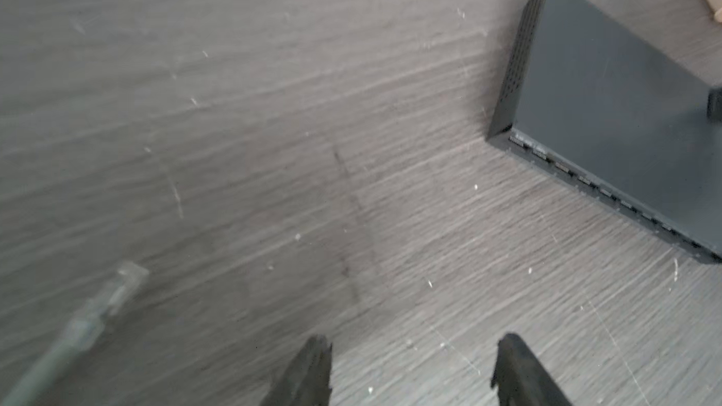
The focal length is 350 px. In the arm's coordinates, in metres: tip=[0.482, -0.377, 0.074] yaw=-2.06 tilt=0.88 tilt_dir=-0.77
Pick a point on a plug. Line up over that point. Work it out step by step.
Plug: at (131, 278)
Spot straight below the gripper: (366, 340)
Offset right in the image ≈ -0.081 m
Offset up in the image ≈ 0.020 m
Image right, in the arm's axes = (cos(yaw), sin(yaw)) = (cos(-2.06), sin(-2.06)) = (-0.470, -0.883)
Image up, in the arm's axes = (-sin(yaw), cos(yaw)) = (0.883, -0.470)
Move = offset right × image right + offset up × image up = -0.081 × (-0.470, -0.883) + 0.020 × (0.883, -0.470) = (0.056, 0.062) m
New position = tip + move = (0.482, -0.377) + (0.056, 0.062) = (0.538, -0.315) m
Length of the move = √(0.056² + 0.062²) = 0.084 m
Lined up before the move (within 0.02 m)? 0.084 ≥ 0.02, so no
